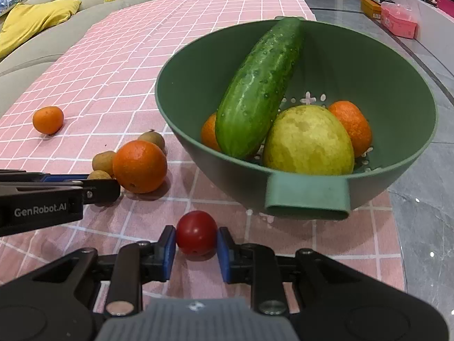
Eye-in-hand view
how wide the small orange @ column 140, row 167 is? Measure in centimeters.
I'd say 4.2cm.
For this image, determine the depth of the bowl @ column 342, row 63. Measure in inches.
It's roughly 8.1in from the lens.
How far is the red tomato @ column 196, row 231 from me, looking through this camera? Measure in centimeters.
The red tomato @ column 196, row 231 sits about 13.8cm away.
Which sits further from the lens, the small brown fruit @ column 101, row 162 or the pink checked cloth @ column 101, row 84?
Probably the pink checked cloth.
